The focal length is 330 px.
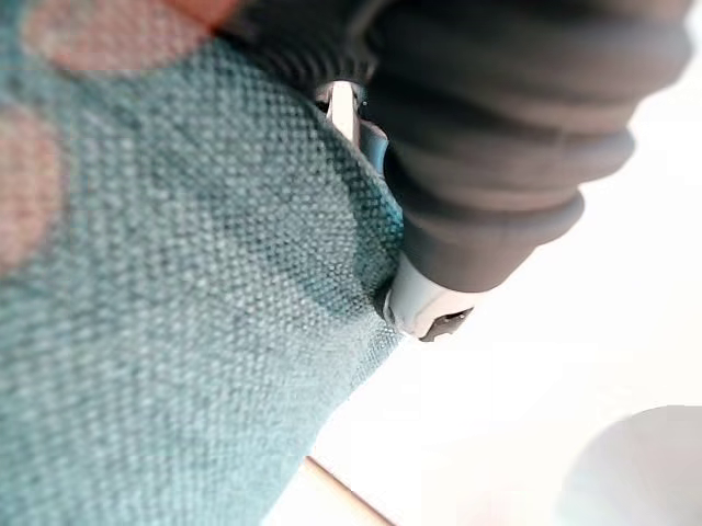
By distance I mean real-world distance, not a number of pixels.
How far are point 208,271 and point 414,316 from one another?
53mm

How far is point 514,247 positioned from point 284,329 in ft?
0.182

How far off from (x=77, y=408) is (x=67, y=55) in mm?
56

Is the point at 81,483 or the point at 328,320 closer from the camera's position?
the point at 81,483

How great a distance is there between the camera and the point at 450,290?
7.8 centimetres

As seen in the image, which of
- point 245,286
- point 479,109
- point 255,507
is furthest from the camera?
point 255,507

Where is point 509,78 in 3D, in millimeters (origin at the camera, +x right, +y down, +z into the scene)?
(19, -25, 42)

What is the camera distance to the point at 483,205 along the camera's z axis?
0.057 m

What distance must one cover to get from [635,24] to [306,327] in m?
0.079

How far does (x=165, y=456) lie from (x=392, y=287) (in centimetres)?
6.6

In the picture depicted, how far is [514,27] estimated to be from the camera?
3.9 cm

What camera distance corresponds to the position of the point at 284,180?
0.068 m

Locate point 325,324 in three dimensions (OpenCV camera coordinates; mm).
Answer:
(-10, 15, 91)

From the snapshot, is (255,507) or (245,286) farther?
(255,507)

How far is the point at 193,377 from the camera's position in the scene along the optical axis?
71 millimetres

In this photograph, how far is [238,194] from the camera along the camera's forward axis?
6.4 centimetres

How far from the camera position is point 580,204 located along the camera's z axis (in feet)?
0.212

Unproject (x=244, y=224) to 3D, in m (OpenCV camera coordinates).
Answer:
(-0.023, -0.009, 0.067)

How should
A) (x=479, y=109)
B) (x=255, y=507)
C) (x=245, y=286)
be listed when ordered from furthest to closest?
(x=255, y=507), (x=245, y=286), (x=479, y=109)

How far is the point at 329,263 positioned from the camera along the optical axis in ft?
0.269

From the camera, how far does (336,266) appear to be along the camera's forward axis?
0.083 metres

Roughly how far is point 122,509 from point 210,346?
0.121 feet

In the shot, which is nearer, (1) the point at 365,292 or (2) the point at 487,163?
(2) the point at 487,163
